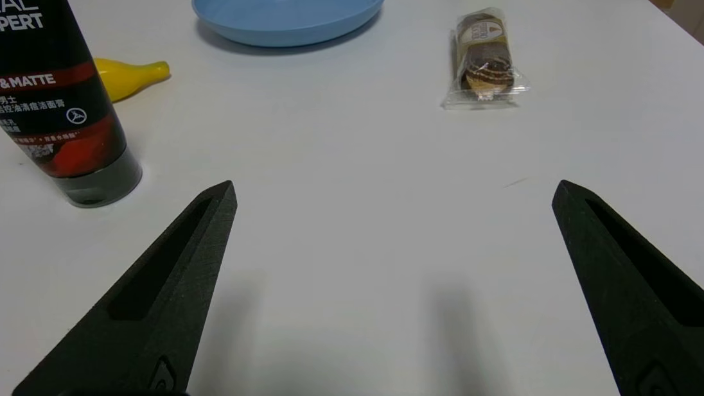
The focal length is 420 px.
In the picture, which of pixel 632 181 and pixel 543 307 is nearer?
pixel 543 307

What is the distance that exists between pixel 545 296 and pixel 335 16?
355 millimetres

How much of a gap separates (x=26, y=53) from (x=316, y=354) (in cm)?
19.4

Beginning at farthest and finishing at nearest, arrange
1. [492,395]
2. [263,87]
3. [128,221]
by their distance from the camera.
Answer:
[263,87]
[128,221]
[492,395]

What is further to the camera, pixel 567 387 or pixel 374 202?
pixel 374 202

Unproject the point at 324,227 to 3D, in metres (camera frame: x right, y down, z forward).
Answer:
(-0.016, 0.017, 0.238)

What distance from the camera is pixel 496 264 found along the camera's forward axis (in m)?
0.214

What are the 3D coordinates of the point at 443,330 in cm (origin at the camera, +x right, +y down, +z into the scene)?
(4.2, 6.1, 19.0)

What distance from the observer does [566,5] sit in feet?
1.445

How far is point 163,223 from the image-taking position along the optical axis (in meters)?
0.247

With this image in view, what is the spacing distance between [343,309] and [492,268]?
0.079 metres

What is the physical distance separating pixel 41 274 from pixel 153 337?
8.14 inches

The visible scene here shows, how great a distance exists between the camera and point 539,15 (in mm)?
425

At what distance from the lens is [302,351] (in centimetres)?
18.7

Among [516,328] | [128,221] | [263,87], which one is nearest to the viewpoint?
[516,328]

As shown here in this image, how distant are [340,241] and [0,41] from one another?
184mm

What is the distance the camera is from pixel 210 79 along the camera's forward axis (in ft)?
1.198

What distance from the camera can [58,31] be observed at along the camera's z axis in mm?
197

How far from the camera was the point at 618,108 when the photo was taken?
0.305 metres

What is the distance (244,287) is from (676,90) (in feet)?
1.147

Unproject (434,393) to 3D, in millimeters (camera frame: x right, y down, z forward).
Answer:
(34, 82, 170)

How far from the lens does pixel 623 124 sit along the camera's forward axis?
0.292 metres

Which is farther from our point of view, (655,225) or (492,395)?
(655,225)
